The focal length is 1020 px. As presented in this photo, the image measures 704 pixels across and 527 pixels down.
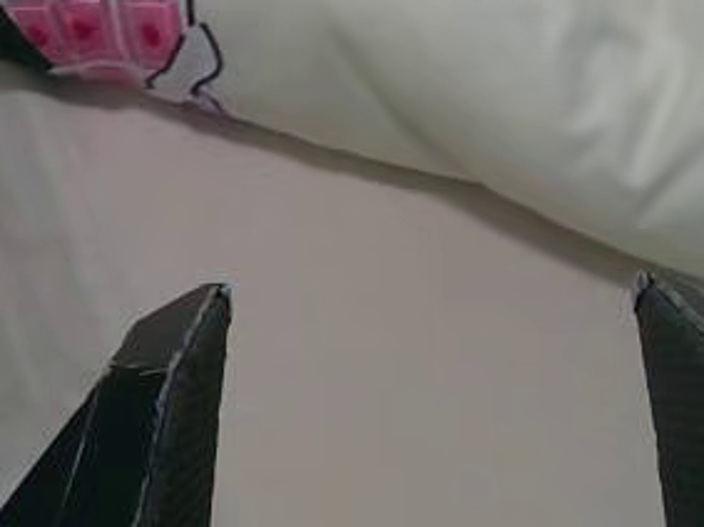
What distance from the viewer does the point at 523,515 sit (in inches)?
13.55

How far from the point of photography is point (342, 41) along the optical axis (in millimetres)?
332

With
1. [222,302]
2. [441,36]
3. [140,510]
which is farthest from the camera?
[441,36]

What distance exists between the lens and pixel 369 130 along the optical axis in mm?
352

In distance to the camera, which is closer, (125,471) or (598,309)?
(125,471)

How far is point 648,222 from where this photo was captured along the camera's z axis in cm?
33.5

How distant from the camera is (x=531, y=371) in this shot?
363mm

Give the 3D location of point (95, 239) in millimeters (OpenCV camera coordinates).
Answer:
(-96, -9, 378)

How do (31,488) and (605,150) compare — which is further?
(605,150)

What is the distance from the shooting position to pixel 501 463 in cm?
35.1

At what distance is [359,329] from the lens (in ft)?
1.20

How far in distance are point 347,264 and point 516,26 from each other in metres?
0.11

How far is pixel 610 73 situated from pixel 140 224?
0.582 feet

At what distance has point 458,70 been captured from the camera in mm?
329

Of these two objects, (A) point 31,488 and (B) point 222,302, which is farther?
(B) point 222,302

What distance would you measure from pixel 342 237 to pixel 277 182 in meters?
0.03

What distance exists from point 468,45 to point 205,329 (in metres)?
0.24

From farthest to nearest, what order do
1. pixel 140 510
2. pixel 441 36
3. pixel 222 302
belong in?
pixel 441 36, pixel 222 302, pixel 140 510

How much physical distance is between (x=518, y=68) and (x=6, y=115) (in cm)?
20.5

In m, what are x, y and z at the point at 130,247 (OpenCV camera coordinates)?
(-0.083, -0.006, 0.376)

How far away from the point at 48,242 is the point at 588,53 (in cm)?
21.0

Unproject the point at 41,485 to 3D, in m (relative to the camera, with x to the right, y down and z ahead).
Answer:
(-0.024, 0.017, 0.078)

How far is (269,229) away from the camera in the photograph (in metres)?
0.38
